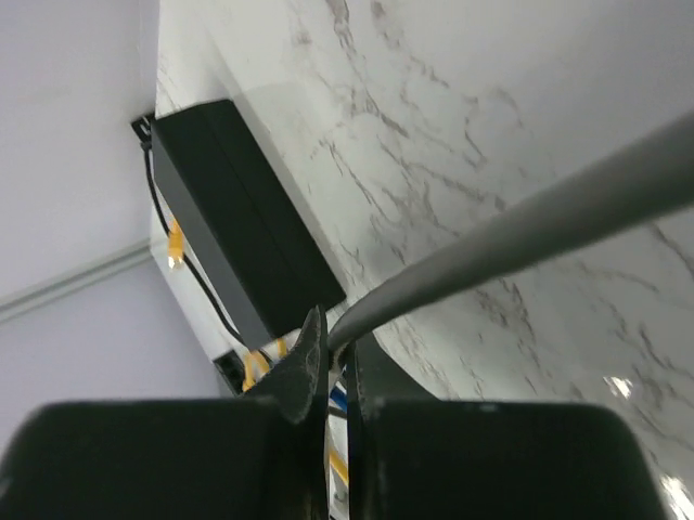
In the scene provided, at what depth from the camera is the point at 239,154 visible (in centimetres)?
18.3

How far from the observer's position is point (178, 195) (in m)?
0.187

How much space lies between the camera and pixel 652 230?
75 mm

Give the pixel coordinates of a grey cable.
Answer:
(521,232)

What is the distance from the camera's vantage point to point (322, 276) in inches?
7.15

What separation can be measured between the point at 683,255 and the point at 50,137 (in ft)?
1.137

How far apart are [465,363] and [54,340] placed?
71.6 centimetres

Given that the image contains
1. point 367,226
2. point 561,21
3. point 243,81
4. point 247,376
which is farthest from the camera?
point 247,376

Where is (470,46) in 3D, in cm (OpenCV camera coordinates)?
(2.6, -4.5, 8.8)

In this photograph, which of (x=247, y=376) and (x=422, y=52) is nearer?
(x=422, y=52)

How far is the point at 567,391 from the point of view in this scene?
0.107 m

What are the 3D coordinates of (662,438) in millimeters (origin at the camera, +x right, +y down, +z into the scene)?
(69, 39, 92)

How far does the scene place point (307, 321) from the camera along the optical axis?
13.1cm

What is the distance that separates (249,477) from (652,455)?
10.5cm

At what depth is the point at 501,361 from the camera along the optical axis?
0.123 m

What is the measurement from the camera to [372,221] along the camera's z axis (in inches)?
5.66

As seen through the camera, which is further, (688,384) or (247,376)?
(247,376)

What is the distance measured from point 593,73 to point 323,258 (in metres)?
0.127
